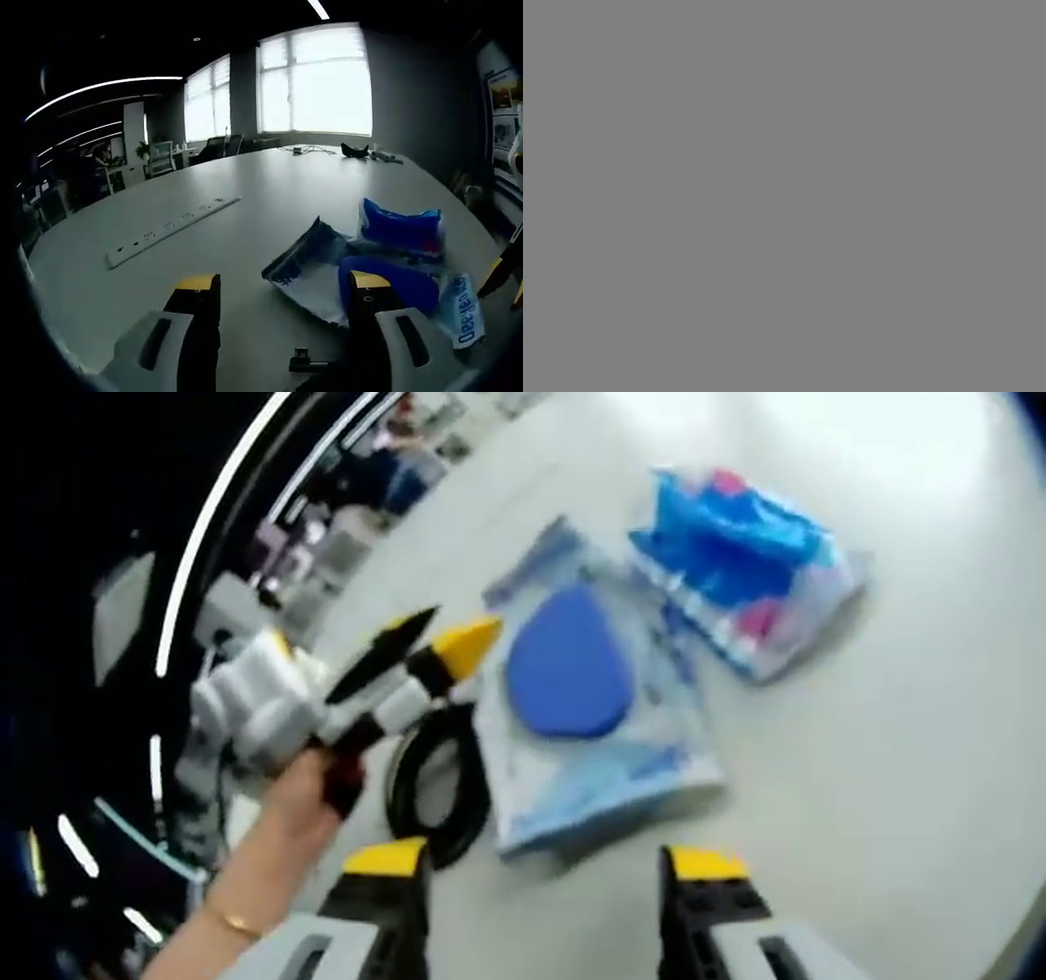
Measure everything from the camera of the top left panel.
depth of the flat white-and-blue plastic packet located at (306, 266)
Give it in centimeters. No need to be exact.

Approximately 16 centimeters

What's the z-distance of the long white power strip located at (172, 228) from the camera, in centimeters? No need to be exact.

Approximately 25 centimeters

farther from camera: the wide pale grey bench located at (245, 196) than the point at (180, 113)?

Nope

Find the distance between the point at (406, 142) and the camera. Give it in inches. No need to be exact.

Approximately 59 inches

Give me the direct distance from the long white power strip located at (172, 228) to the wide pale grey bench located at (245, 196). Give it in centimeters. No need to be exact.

Approximately 18 centimeters

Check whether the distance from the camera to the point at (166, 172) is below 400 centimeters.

Yep

